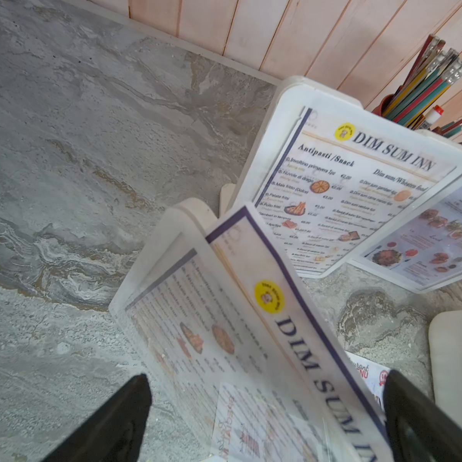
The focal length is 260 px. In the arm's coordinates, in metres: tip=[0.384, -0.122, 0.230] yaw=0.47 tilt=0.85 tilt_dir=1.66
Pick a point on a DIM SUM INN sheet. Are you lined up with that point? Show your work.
DIM SUM INN sheet: at (302, 339)
Going straight down, the gripper lands at: (245, 371)
Error right in the image ≈ 0.010 m
Error up in the image ≈ 0.015 m
Image right, in the arm's axes = (cos(yaw), sin(yaw)) = (cos(0.47), sin(0.47)) = (0.892, 0.453)
Image up, in the arm's axes = (-sin(yaw), cos(yaw)) = (-0.453, 0.892)
Move = error right * image right + error up * image up = 0.010 * (0.892, 0.453) + 0.015 * (-0.453, 0.892) = (0.002, 0.018) m
Target = tip + move = (0.384, -0.122) + (0.002, 0.018) = (0.386, -0.104) m
Length of the move = sqrt(0.002^2 + 0.018^2) = 0.018 m
Lined up (within 0.02 m)? 0.018 < 0.02, so yes
